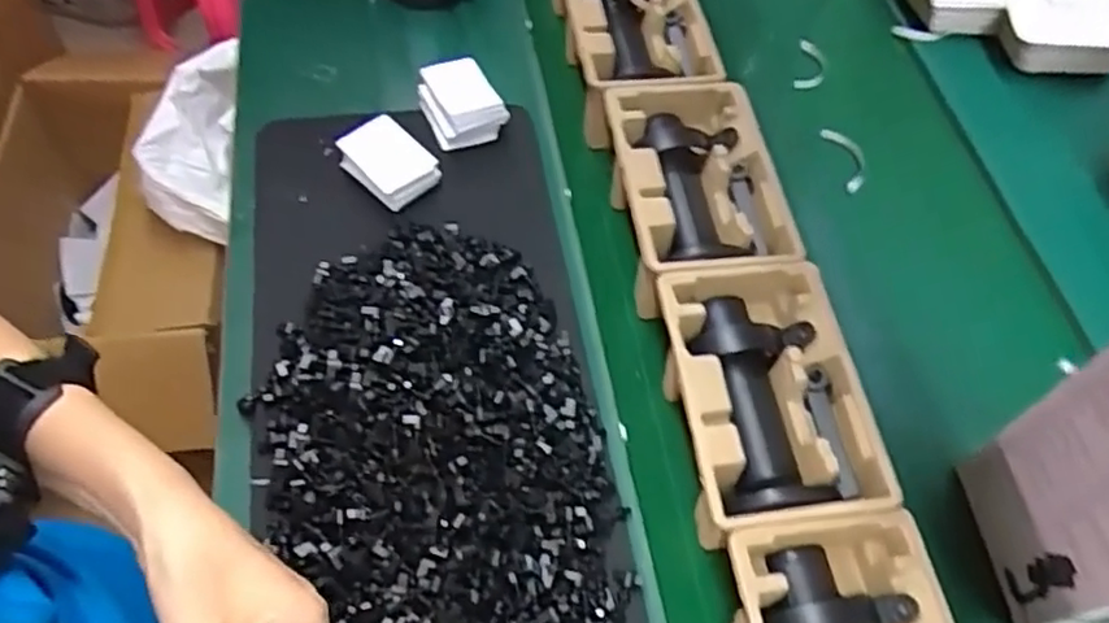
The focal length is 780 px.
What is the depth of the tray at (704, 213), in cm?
78.9
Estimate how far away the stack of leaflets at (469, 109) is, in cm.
85.8
